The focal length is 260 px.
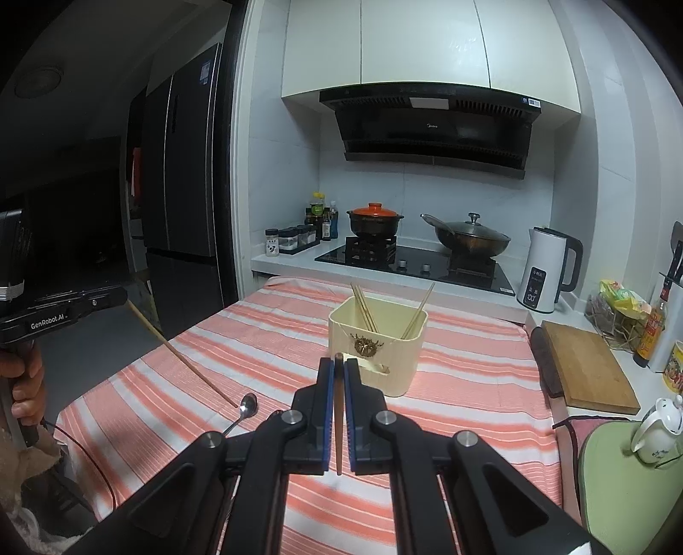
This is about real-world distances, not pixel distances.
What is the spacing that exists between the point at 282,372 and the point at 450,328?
1.465 feet

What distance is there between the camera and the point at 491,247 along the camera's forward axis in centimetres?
81.7

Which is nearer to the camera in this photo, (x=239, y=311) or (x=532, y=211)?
(x=239, y=311)

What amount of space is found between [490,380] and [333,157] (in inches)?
51.77

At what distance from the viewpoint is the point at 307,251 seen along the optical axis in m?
1.146

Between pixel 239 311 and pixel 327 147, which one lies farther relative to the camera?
pixel 327 147

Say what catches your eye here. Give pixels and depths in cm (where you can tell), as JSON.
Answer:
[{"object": "wooden cutting board", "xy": [587, 365]}, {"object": "dark chopstick", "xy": [338, 419]}, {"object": "clay pot", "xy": [375, 222], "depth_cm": 101.8}, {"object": "cream utensil holder", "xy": [377, 342], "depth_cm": 41.0}, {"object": "wok", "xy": [472, 239], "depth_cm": 81.1}, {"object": "white kettle", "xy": [549, 269], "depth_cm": 57.1}]

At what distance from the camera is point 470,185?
1.072 meters

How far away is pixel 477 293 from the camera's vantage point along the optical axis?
74.6cm

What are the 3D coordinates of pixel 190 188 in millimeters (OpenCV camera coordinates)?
(-676, -490, 997)

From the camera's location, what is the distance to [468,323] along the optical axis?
2.216 ft

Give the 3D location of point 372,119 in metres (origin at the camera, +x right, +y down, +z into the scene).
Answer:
(0.158, -0.786, 0.979)

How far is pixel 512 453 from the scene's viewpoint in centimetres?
28.6

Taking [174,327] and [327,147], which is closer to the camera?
[327,147]

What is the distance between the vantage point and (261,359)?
0.529 meters

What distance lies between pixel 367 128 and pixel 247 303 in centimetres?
92.7

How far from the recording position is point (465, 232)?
0.822m

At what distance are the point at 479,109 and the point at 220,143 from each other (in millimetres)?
1021
